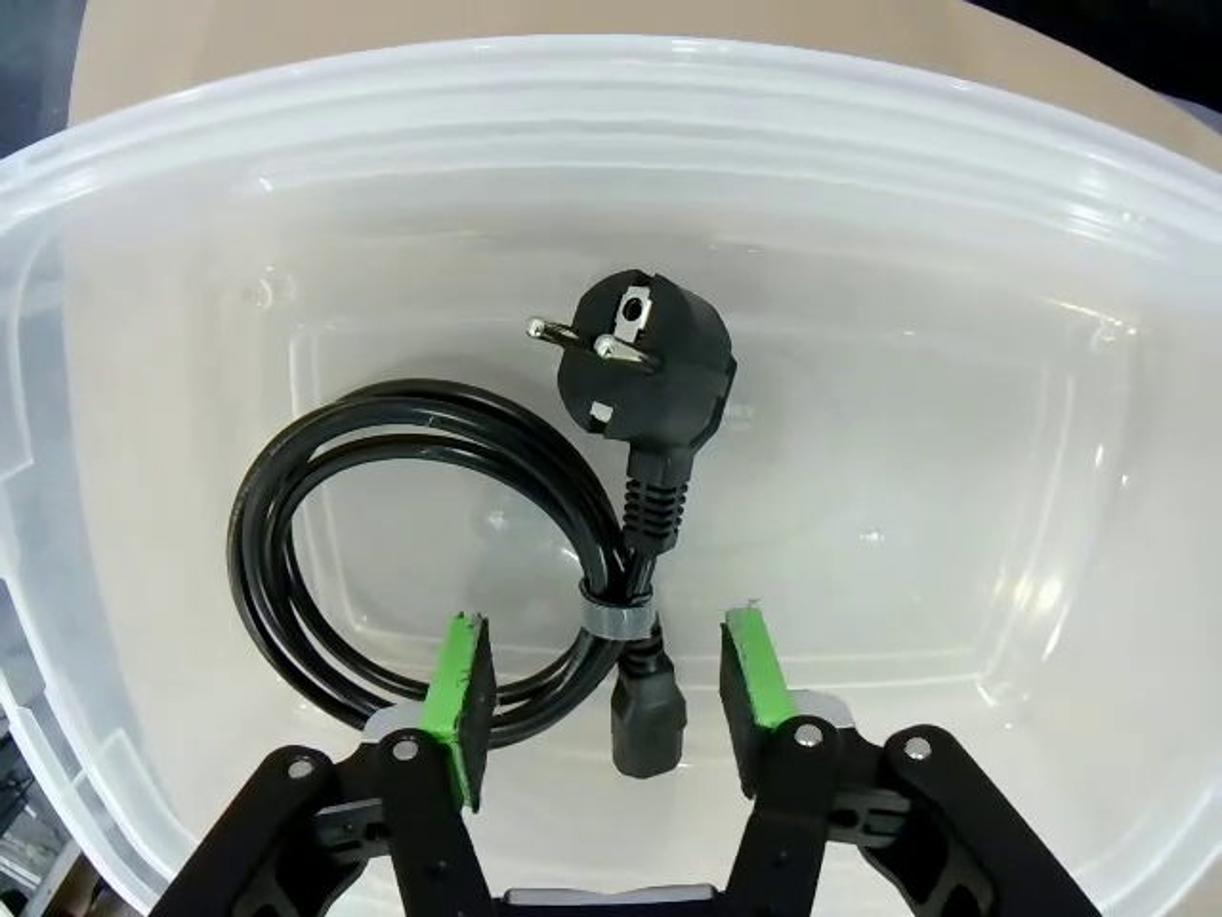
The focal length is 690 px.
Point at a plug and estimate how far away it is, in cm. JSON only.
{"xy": [646, 363], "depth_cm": 14.1}
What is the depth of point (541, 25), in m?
0.159
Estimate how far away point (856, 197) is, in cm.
16.0
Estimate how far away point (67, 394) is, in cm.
18.4
